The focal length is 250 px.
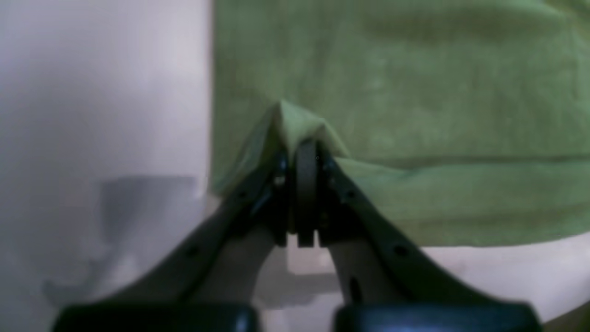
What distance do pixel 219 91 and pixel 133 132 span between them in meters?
0.047

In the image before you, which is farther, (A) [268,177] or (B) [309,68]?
(B) [309,68]

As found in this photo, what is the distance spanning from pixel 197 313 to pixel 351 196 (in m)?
0.059

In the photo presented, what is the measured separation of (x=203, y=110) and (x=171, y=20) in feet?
0.143

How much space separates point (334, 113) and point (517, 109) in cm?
11.5

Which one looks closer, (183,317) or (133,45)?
(183,317)

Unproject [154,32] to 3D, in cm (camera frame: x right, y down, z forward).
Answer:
(-6.9, -6.5, 11.8)

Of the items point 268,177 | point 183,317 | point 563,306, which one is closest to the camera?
point 183,317

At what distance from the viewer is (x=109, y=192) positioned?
0.422 feet

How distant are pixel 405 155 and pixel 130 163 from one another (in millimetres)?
151

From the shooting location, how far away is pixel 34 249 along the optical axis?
0.129 metres

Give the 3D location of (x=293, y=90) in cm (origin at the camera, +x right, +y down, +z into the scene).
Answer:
(-0.4, -4.2, 13.6)

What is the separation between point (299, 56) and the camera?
13.7 centimetres

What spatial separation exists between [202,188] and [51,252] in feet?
0.282

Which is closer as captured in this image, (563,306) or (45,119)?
(45,119)

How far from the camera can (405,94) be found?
0.475 ft

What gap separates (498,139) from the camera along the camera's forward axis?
0.153 meters

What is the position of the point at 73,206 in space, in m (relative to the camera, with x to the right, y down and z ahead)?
(-0.117, 0.019, 0.127)

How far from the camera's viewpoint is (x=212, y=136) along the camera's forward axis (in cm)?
13.3

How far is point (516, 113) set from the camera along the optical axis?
0.152 meters

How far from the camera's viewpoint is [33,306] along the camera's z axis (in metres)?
0.134

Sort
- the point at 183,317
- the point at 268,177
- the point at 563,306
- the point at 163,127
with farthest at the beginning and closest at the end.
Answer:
the point at 563,306 > the point at 163,127 > the point at 268,177 > the point at 183,317

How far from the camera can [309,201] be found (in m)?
0.099
